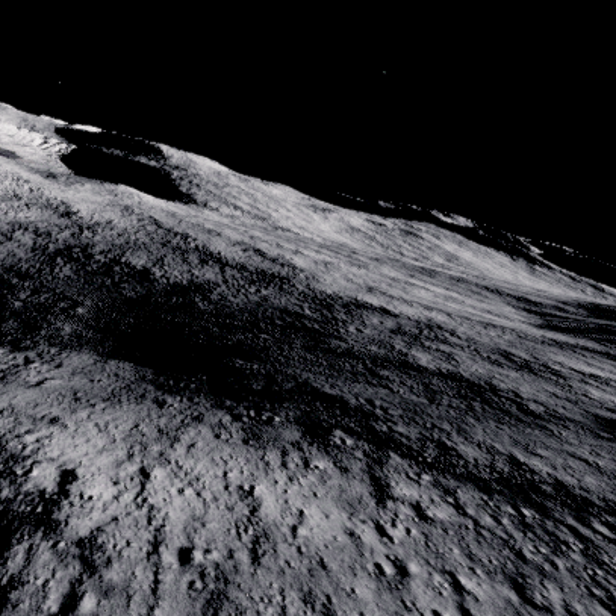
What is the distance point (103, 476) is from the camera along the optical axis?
59.4 feet

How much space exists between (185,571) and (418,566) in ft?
23.7

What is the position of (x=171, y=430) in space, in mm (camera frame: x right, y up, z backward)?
(-6862, -6174, -24036)

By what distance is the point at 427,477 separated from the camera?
2243 centimetres

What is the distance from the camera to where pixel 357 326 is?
188 ft

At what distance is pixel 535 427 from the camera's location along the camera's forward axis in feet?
106

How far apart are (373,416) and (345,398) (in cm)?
322

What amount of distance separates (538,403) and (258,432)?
78.3ft

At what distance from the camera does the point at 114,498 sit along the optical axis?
16.5 m

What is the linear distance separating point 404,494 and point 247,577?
29.4 feet

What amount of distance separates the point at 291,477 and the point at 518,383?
29.5m

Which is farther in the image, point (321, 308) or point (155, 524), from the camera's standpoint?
point (321, 308)

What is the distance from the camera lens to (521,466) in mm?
25465

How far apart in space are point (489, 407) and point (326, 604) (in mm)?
25241

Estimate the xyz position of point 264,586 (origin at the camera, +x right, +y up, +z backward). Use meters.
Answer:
(-1.22, -7.59, -13.23)

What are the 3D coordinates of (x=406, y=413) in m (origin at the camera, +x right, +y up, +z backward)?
(6.19, -6.80, -31.26)

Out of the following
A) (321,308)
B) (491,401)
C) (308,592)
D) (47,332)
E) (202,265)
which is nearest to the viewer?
(308,592)

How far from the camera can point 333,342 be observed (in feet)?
157

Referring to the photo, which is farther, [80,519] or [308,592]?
[80,519]

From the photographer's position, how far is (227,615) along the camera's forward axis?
1192cm

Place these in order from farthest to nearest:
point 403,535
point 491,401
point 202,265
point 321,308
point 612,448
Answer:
point 202,265 → point 321,308 → point 491,401 → point 612,448 → point 403,535

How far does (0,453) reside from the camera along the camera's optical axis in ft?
61.3

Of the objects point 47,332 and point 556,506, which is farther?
point 47,332
